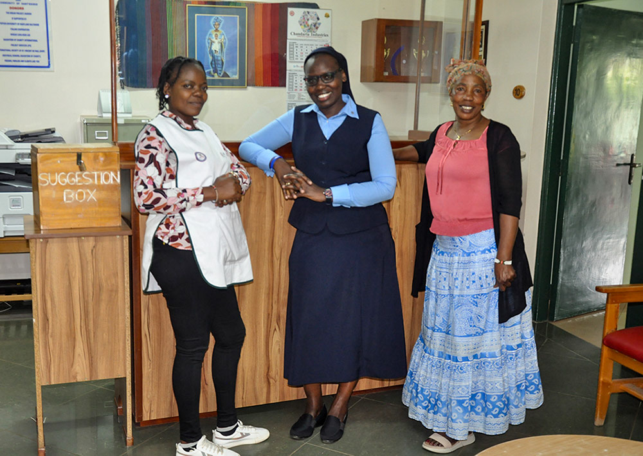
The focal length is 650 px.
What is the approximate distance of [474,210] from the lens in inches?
97.4

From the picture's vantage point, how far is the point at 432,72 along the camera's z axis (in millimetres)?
3227

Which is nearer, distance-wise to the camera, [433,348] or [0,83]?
[433,348]

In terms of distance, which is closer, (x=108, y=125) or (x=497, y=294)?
(x=497, y=294)

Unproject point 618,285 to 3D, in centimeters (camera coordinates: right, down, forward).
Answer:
(131, 25, 285)

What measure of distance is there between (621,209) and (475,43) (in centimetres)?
199

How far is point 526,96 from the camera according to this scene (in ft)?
13.6

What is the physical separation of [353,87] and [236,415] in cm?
154

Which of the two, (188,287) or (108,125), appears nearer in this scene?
(188,287)

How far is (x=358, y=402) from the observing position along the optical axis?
10.1 feet

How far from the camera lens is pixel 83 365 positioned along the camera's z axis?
2.53 m

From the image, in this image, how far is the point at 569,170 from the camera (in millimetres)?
4133

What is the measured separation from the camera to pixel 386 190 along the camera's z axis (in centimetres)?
245

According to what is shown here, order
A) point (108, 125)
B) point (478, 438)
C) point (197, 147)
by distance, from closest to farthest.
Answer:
1. point (197, 147)
2. point (478, 438)
3. point (108, 125)

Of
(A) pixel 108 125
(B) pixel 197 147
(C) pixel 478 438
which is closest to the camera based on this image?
(B) pixel 197 147

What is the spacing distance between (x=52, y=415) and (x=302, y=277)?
4.40ft

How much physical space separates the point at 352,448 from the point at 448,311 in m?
0.69

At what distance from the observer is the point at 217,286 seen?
7.55 feet

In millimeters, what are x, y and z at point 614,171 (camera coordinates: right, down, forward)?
(1974, -381, 4359)

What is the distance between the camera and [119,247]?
2.48 meters

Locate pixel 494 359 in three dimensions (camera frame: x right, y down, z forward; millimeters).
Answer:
(685, 518, 2557)

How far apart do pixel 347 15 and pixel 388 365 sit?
61.5 inches

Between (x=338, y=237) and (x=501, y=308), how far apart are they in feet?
2.28
